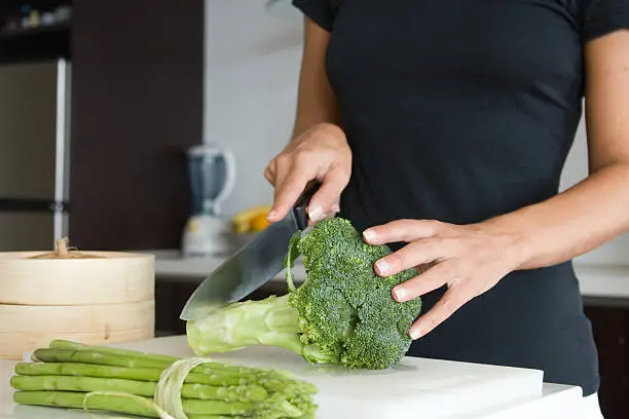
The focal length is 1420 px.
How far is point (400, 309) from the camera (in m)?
1.10
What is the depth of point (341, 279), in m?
1.09
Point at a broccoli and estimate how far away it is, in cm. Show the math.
Position in the image: (322, 306)
Endpoints: (186, 333), (418, 298)
Size in pixels = √((418 - 186)² + (333 - 298)²) = 235 px
Actual size ≈ 18.1 cm
Depth = focal length · actual size / size in pixels = 1420 · 18.1 / 235 = 109.4 cm
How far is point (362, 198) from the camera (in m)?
1.45
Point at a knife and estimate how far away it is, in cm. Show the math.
Position in the image: (250, 263)
Endpoints: (186, 320), (320, 185)
Size in pixels = √((320 - 186)² + (320 - 185)²) = 190 px
Actual size ≈ 16.3 cm
Depth = focal length · actual size / size in pixels = 1420 · 16.3 / 190 = 121.8 cm
